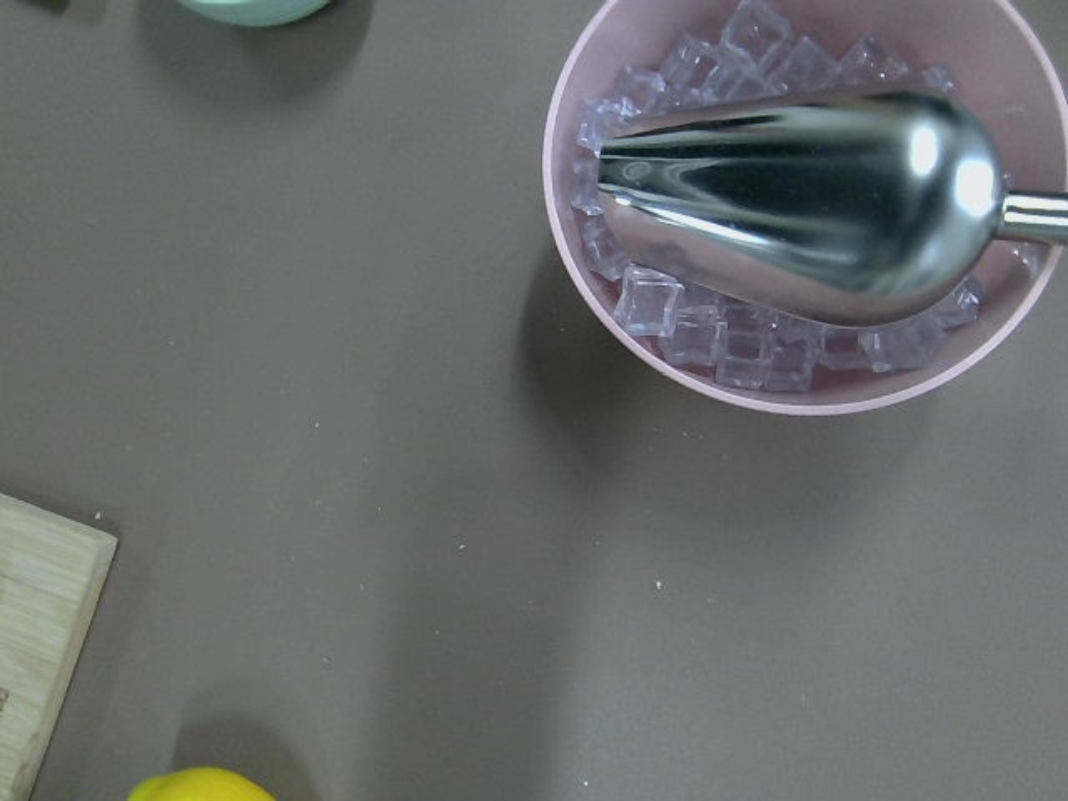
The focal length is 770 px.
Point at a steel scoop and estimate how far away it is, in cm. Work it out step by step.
Location: (840, 209)
Edges: (826, 95), (841, 324)
Span in pixels = sqrt((841 - 826)^2 + (324 - 95)^2) = 229 px
Actual span: about 8.5 cm
Distance from the camera = focal length * actual span / span in pixels = 770 * 8.5 / 229 = 28.6 cm
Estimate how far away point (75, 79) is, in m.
0.432
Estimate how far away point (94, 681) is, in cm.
39.3
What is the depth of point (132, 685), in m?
0.391
